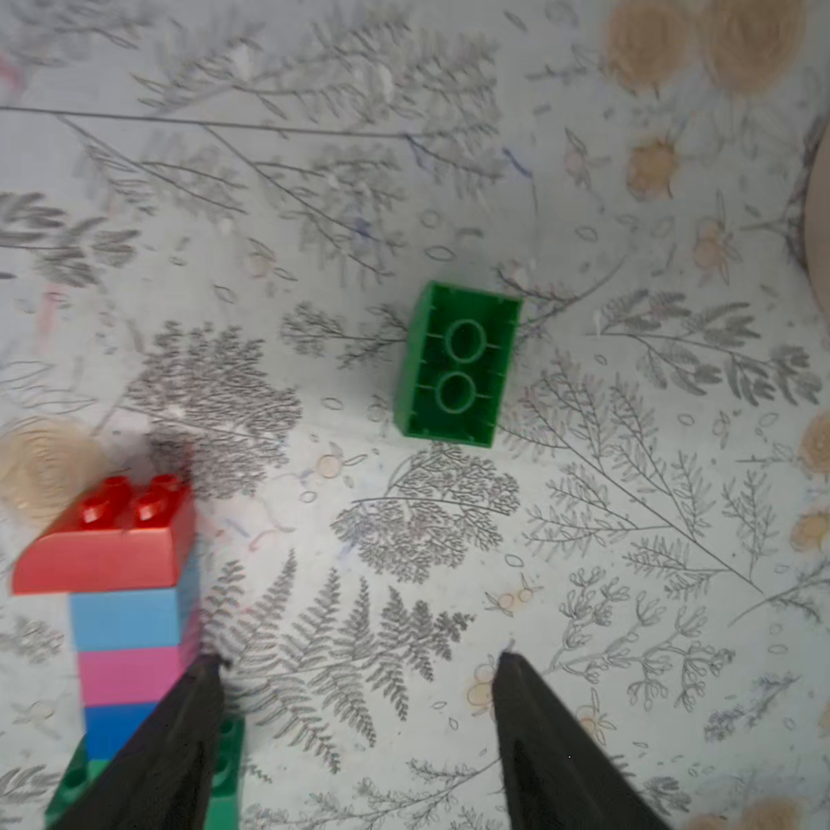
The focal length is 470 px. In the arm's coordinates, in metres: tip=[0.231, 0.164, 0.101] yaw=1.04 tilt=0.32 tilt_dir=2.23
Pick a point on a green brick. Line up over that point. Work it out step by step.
Green brick: pixel (463, 321)
Going straight down, the gripper lands at: (334, 514)
Gap right in the picture: about 0.041 m
Gap up in the picture: about 0.069 m
Picture right, in the arm's axes = (cos(yaw), sin(yaw)) = (cos(1.04), sin(1.04)) = (0.506, 0.862)
Picture up, in the arm's axes = (-sin(yaw), cos(yaw)) = (-0.862, 0.506)
Move = gap right * picture right + gap up * picture up = 0.041 * (0.506, 0.862) + 0.069 * (-0.862, 0.506) = (-0.039, 0.070) m
New position = tip + move = (0.231, 0.164) + (-0.039, 0.070) = (0.192, 0.234) m
Length of the move = sqrt((-0.039)^2 + 0.070^2) = 0.080 m
Lined up before the move (within 0.02 m)? 0.080 >= 0.02, so no
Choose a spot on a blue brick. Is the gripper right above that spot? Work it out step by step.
Blue brick: pixel (113, 724)
Going straight down, the gripper lands at: (334, 514)
Gap right in the picture: about -0.074 m
Gap up in the picture: about -0.053 m
Picture right, in the arm's axes = (cos(yaw), sin(yaw)) = (cos(1.04), sin(1.04)) = (0.506, 0.862)
Picture up, in the arm's axes = (-sin(yaw), cos(yaw)) = (-0.862, 0.506)
Move = gap right * picture right + gap up * picture up = -0.074 * (0.506, 0.862) + (-0.053) * (-0.862, 0.506) = (0.008, -0.091) m
New position = tip + move = (0.231, 0.164) + (0.008, -0.091) = (0.239, 0.073) m
Length of the move = sqrt(0.008^2 + (-0.091)^2) = 0.091 m
Lined up (within 0.02 m)? 0.091 >= 0.02, so no
